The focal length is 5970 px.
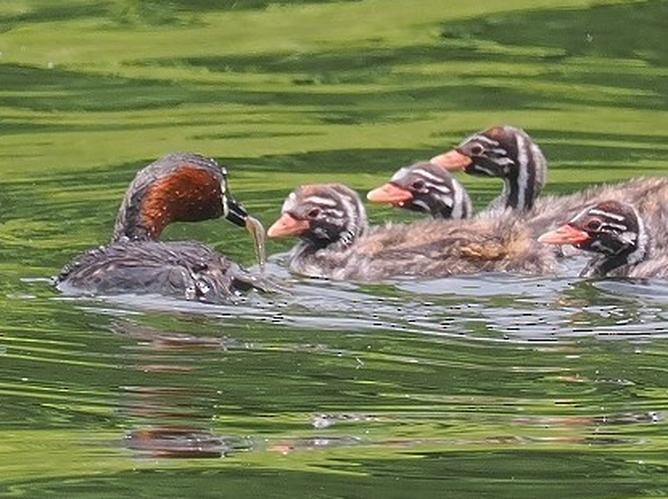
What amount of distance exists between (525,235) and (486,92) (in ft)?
20.3

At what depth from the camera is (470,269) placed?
19308 mm

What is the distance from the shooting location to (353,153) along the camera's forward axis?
23.9 m

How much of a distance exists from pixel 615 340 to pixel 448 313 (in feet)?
3.40

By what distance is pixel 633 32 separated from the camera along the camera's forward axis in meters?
28.3

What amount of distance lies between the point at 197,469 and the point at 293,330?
11.2 ft

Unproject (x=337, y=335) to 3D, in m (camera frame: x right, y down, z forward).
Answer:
(0.01, 0.24, 16.80)

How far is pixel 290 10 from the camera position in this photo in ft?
97.5

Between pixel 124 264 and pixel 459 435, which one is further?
pixel 124 264

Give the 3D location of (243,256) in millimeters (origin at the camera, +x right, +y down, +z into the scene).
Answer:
(-309, 25, 20448)

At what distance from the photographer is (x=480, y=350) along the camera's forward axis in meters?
16.3

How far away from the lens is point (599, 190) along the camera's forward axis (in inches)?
824

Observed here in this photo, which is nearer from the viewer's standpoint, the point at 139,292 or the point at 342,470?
the point at 342,470

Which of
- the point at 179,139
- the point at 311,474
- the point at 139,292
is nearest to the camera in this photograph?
the point at 311,474

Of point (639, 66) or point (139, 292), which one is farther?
point (639, 66)

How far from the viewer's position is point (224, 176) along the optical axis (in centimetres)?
1967

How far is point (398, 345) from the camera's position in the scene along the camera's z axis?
53.9 feet

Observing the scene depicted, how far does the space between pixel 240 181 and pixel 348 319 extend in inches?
218

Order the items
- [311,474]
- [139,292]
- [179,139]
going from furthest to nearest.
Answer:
[179,139] > [139,292] > [311,474]

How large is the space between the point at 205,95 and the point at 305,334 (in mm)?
9424

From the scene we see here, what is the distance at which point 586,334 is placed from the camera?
55.3ft

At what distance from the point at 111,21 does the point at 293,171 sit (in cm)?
657

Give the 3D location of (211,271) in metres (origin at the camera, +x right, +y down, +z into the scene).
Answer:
(-0.37, 0.06, 17.86)
